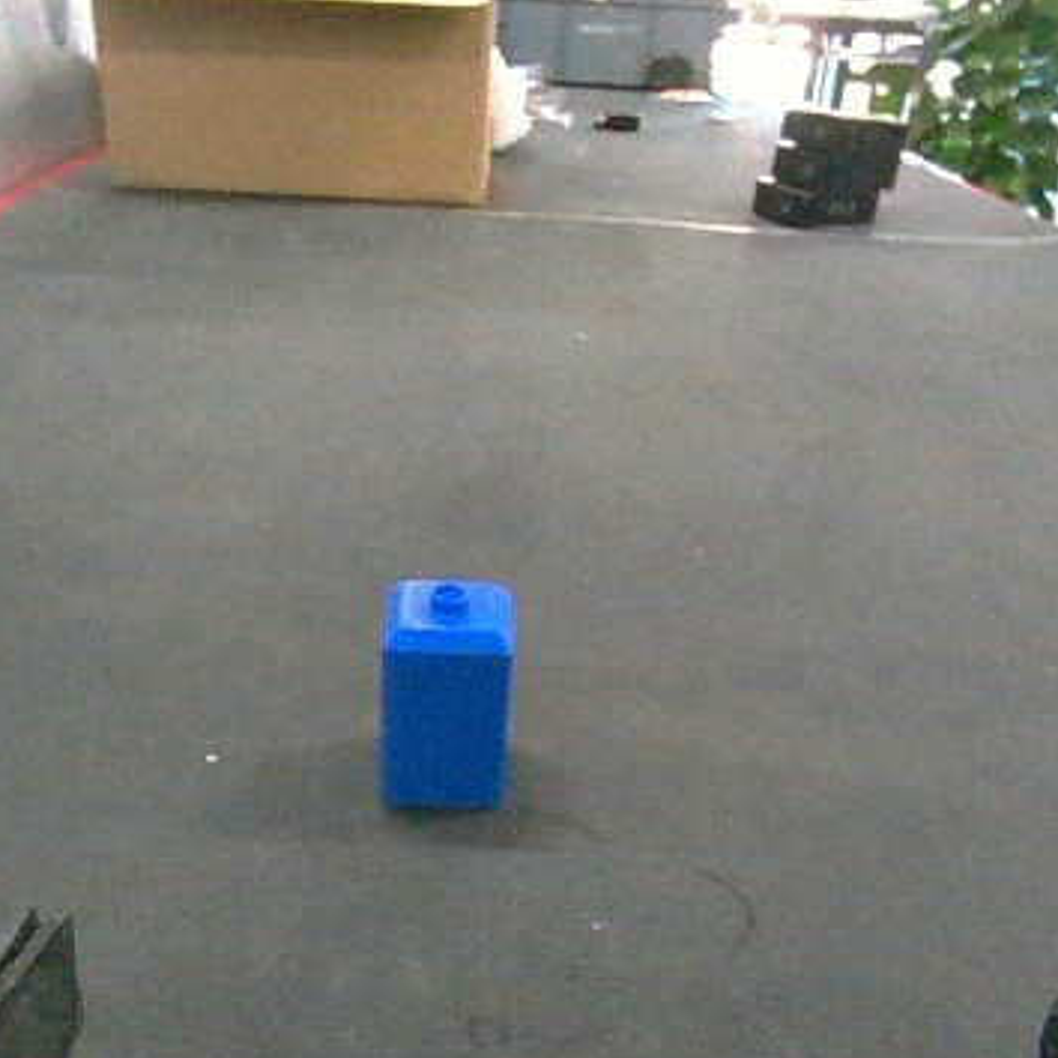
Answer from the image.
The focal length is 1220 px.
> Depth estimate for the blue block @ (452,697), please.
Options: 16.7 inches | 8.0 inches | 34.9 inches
16.7 inches
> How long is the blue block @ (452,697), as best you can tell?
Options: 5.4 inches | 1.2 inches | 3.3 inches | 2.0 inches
3.3 inches
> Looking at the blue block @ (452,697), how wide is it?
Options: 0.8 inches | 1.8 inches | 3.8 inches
1.8 inches
